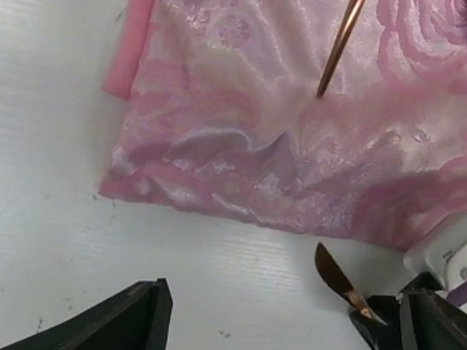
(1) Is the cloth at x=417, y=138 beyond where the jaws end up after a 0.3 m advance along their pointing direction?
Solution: No.
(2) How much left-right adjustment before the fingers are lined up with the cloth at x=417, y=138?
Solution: My estimate is 79 mm right.
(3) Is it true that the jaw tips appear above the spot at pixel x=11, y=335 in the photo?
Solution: Yes.
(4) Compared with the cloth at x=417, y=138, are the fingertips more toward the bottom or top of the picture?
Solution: The fingertips are nearer the bottom of the picture than the cloth at x=417, y=138.
